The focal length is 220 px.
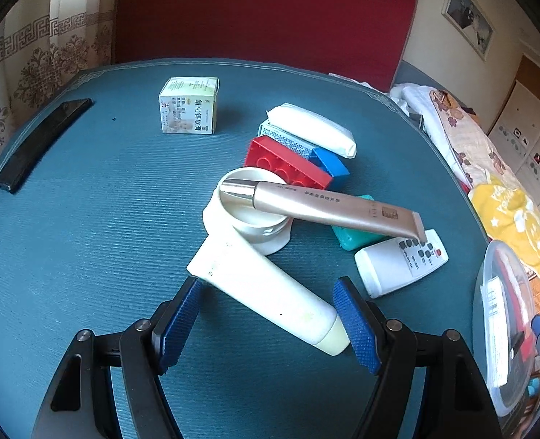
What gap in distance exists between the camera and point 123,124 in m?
0.192

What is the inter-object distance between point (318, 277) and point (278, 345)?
5.3 cm

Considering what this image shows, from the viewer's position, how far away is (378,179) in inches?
8.85

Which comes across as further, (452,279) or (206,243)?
(452,279)

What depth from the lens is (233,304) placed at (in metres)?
0.122

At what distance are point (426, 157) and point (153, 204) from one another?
1.326 feet

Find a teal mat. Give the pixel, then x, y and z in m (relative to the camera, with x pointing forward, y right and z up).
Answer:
(89,234), at (0.121, -0.130, -0.010)

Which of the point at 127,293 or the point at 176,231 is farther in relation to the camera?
the point at 176,231

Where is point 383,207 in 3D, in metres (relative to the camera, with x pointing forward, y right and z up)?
(0.121, 0.068, 0.007)

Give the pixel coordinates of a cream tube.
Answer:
(263, 288)

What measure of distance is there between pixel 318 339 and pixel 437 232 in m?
0.197

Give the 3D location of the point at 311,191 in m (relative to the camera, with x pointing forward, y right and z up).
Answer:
(0.132, 0.025, 0.017)

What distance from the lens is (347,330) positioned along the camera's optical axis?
89mm

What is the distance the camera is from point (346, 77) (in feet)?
3.504

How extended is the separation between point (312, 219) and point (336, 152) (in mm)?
77

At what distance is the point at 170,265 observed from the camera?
0.415ft

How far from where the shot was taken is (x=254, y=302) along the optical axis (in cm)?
11.0

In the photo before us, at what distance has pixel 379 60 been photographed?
3.339 feet

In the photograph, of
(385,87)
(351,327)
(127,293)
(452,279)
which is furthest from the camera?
(385,87)
